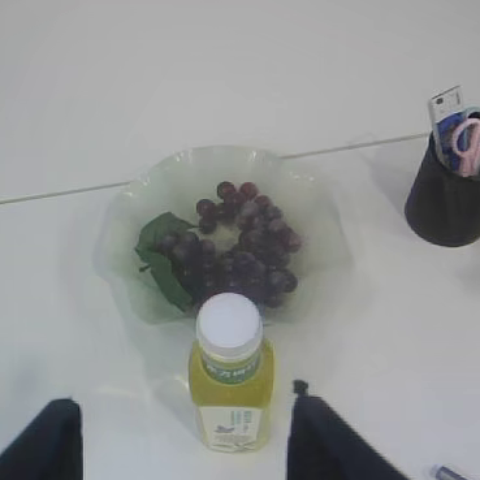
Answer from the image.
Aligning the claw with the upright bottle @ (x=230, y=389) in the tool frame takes 3 cm right and 15 cm down.
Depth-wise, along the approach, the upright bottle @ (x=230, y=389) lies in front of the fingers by 28 cm.
